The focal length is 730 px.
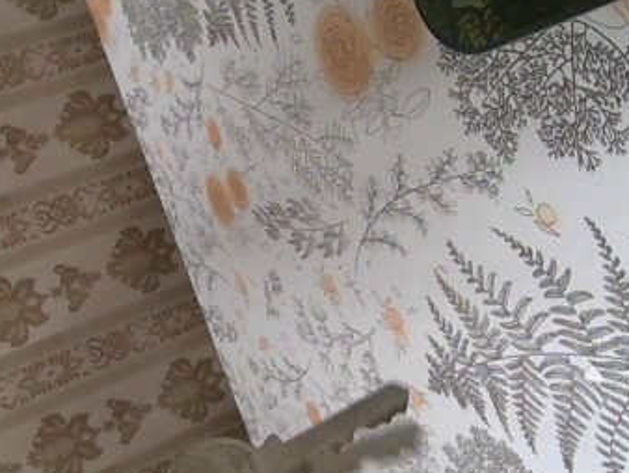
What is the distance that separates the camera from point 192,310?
2.390 feet

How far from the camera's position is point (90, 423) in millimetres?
678

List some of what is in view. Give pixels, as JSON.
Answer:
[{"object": "key", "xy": [293, 459]}]

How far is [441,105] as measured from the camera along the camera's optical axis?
276 millimetres

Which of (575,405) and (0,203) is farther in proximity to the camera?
(0,203)

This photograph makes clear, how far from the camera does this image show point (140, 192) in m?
0.711

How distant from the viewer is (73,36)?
689 millimetres

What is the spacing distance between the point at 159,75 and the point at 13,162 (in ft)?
0.722

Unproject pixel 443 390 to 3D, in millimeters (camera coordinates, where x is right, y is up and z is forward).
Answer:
(59, -72, 348)

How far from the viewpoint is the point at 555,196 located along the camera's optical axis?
24.7 cm

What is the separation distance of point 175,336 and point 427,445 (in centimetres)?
39.3

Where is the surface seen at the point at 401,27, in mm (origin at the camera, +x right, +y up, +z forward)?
(31, 78, 280)

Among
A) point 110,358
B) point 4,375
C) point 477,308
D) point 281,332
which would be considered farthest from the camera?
point 110,358

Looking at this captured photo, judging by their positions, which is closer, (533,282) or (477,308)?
(533,282)

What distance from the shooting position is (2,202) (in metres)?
0.652

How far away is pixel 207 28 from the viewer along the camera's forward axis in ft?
1.398

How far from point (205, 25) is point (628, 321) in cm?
28.9

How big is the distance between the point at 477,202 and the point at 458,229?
19 mm
